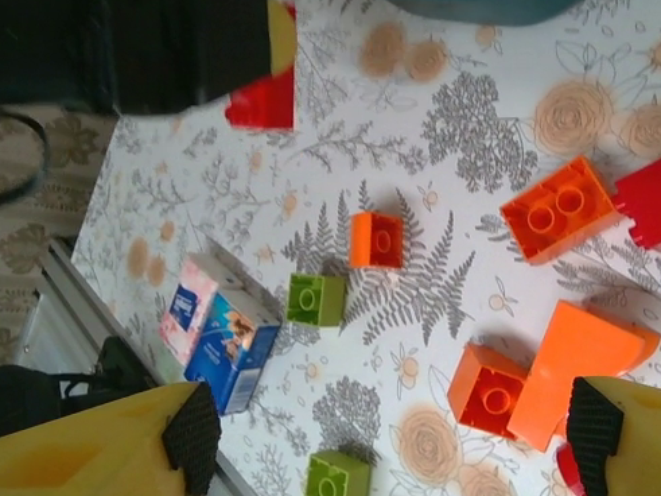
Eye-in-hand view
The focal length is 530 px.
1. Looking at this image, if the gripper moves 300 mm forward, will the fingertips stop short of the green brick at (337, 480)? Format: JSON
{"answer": false}
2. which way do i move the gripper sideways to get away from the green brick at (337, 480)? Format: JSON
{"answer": "right"}
